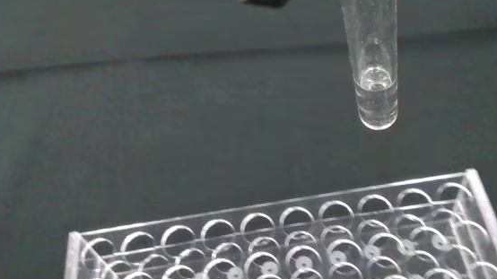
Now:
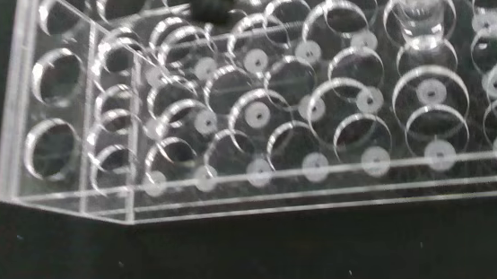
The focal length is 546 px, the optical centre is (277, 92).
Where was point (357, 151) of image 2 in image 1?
out of view
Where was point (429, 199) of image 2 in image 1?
out of view
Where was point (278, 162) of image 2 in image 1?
out of view
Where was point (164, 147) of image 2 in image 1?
out of view
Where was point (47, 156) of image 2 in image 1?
out of view
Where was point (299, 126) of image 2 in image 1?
out of view
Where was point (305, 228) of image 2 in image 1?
out of view
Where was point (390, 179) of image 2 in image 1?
out of view
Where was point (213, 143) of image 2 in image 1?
out of view
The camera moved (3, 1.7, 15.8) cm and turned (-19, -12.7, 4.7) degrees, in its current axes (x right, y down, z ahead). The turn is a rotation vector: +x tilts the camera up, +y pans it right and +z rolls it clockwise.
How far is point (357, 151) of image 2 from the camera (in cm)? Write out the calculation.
Match in image 1: out of view, so can't triangulate
Depth ~ 22.3 cm
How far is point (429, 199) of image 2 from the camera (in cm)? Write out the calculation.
Match in image 1: out of view, so can't triangulate
Depth ~ 21.0 cm
